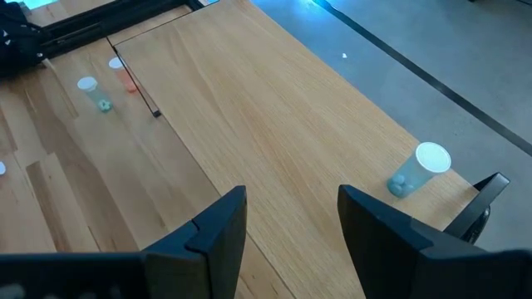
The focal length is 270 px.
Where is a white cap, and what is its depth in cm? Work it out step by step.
Location: (433, 157)
Edge pixels: (416, 157), (450, 157)
Apparent size = 450 - 416 = 34 px
Physical size ≈ 2.5 cm
Distance from the camera = focal length * physical size / apparent size = 270 * 2.5 / 34 = 19.9 cm
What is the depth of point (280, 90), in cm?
30.9
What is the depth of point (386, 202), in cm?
24.9
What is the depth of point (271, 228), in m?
0.235
